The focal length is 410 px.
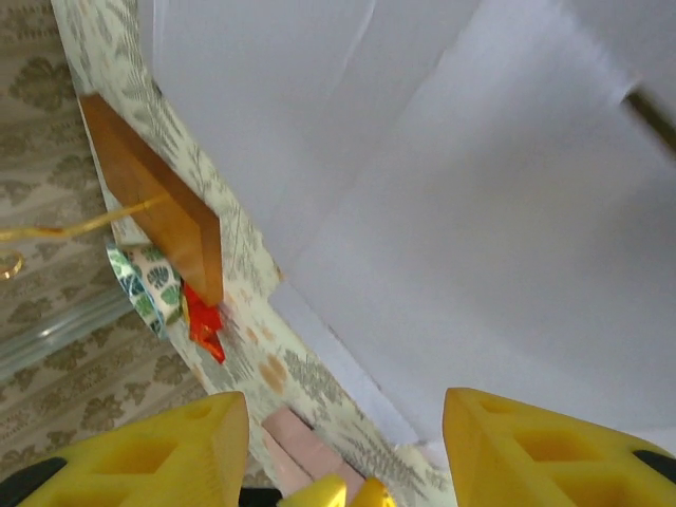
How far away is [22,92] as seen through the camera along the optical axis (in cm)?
44.1

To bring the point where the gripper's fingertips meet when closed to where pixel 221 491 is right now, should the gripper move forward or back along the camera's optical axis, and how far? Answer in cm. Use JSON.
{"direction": "back", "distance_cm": 1.8}

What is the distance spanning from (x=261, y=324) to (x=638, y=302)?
0.994ft

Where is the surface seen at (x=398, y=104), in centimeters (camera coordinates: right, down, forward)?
(2.2, -5.7, 15.7)

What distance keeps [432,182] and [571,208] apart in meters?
0.052

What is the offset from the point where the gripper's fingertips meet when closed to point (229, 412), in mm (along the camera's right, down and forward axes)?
(-23, -4, -12)

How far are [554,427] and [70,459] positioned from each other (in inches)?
3.16

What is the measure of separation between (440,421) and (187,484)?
20.4cm

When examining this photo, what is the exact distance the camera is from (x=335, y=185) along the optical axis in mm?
207

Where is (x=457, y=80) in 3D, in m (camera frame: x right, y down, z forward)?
(0.039, -0.057, 0.136)

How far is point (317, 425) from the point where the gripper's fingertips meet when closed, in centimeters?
32.9

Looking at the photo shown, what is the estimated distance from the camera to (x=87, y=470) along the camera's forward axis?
0.201ft

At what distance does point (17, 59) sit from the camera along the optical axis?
416mm

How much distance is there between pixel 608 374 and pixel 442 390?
9.2cm

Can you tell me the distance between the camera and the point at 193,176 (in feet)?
1.080

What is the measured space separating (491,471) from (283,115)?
0.613ft

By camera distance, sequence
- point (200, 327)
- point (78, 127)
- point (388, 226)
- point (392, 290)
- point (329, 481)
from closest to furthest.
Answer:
point (388, 226) → point (392, 290) → point (329, 481) → point (200, 327) → point (78, 127)

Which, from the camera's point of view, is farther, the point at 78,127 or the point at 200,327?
the point at 78,127

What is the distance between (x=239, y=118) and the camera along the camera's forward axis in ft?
0.793

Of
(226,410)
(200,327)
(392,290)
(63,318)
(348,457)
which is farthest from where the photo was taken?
(63,318)

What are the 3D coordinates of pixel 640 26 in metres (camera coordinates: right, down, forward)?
(0.071, -0.054, 0.097)

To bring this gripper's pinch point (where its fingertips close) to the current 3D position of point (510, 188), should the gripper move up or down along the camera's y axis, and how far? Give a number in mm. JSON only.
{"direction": "up", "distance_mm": 58}

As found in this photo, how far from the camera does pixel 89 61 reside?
38.2cm

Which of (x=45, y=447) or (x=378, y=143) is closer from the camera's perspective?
(x=378, y=143)

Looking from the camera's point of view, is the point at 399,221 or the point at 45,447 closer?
the point at 399,221

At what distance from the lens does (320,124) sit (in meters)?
0.194

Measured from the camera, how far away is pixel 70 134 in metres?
0.516
